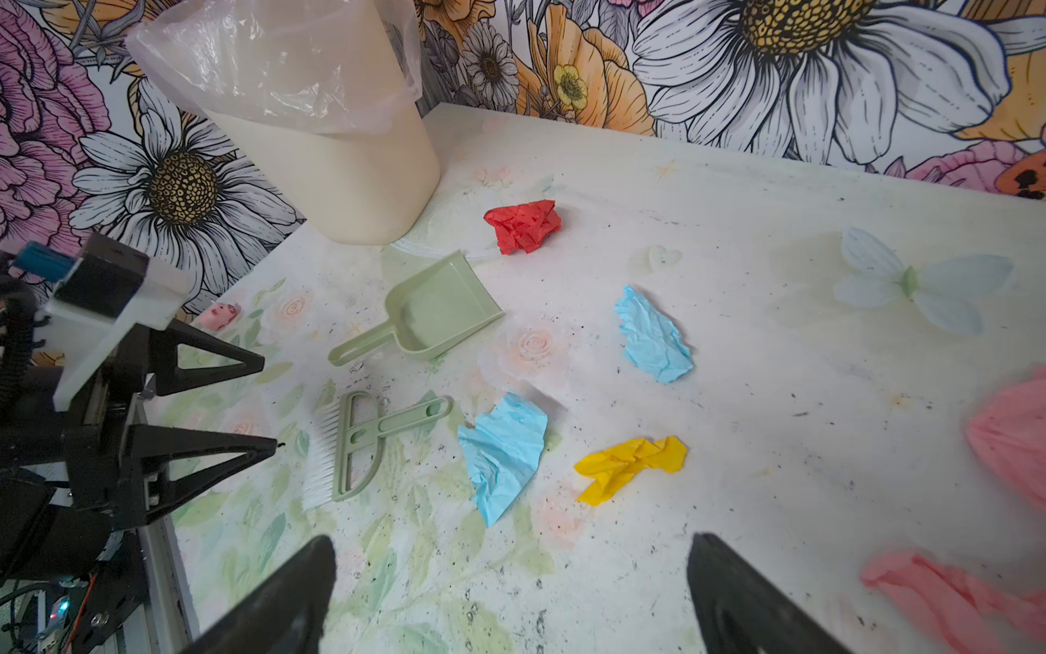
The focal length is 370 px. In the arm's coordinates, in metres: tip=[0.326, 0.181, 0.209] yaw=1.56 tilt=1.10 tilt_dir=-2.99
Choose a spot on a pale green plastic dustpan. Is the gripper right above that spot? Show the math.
Pale green plastic dustpan: at (441, 305)
Going straight down, the gripper lands at: (597, 594)
Error right in the picture: about -0.146 m
Error up in the picture: about 0.277 m
Picture right, in the arm's axes = (cos(yaw), sin(yaw)) = (cos(1.56), sin(1.56)) = (0.011, 1.000)
Picture up, in the arm's axes = (-sin(yaw), cos(yaw)) = (-1.000, 0.011)
Move = error right * picture right + error up * picture up = -0.146 * (0.011, 1.000) + 0.277 * (-1.000, 0.011) = (-0.279, -0.143) m
Target = tip + move = (0.326, 0.181) + (-0.279, -0.143) = (0.047, 0.038) m
Length of the move = sqrt((-0.279)^2 + (-0.143)^2) = 0.314 m
Lined up (within 0.02 m)? 0.314 >= 0.02, so no
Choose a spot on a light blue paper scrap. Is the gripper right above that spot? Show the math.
Light blue paper scrap: at (503, 446)
Going straight down, the gripper lands at: (597, 594)
Error right in the picture: about -0.066 m
Error up in the picture: about 0.102 m
Picture right, in the arm's axes = (cos(yaw), sin(yaw)) = (cos(1.56), sin(1.56)) = (0.011, 1.000)
Picture up, in the arm's axes = (-sin(yaw), cos(yaw)) = (-1.000, 0.011)
Move = error right * picture right + error up * picture up = -0.066 * (0.011, 1.000) + 0.102 * (-1.000, 0.011) = (-0.103, -0.065) m
Target = tip + move = (0.326, 0.181) + (-0.103, -0.065) = (0.223, 0.116) m
Length of the move = sqrt((-0.103)^2 + (-0.065)^2) = 0.122 m
Lined up (within 0.02 m)? 0.122 >= 0.02, so no
